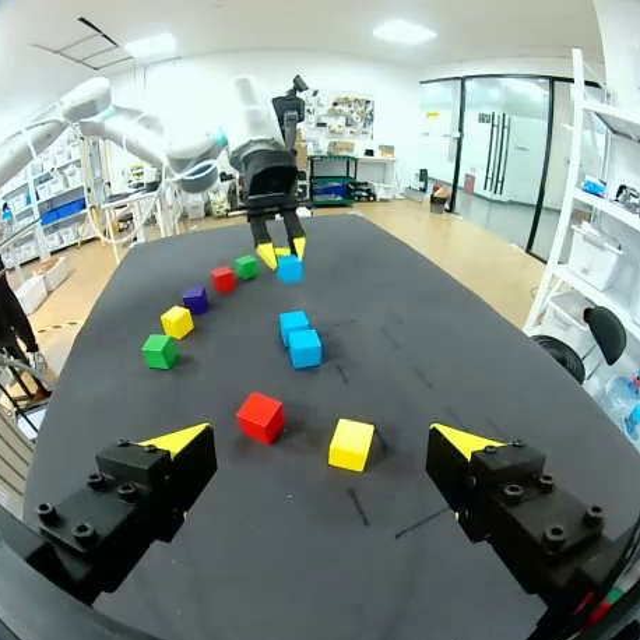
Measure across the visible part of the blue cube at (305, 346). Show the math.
Real size ~ 4.0 cm
Edge pixels: (305, 330), (305, 366)
Apparent size = 366 - 330 = 36 px
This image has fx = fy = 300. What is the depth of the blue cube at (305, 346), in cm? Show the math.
Distance = focal length * real size / apparent size = 300 * 4.0 / 36 = 33.3 cm
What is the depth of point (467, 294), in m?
0.48
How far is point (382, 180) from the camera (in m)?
4.52
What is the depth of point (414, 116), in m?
3.98
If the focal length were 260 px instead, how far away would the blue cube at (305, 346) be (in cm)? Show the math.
Distance = focal length * real size / apparent size = 260 * 4.0 / 36 = 28.9 cm
